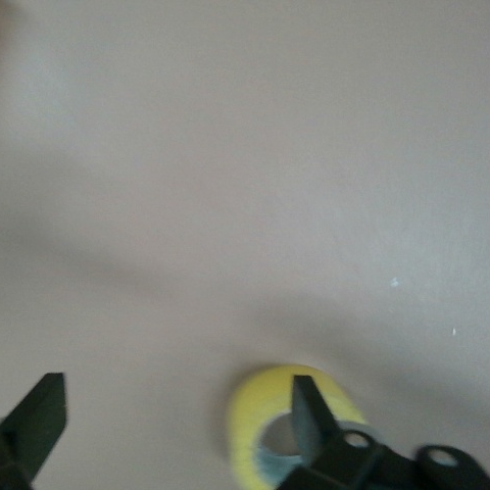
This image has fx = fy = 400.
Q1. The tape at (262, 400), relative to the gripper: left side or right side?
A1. Right, judging by the image.

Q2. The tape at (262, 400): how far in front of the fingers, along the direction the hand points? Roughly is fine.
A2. Still 6 in.

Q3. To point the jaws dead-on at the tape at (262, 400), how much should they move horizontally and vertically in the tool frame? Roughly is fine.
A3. The gripper should go 2 in to the right and 3 in down.

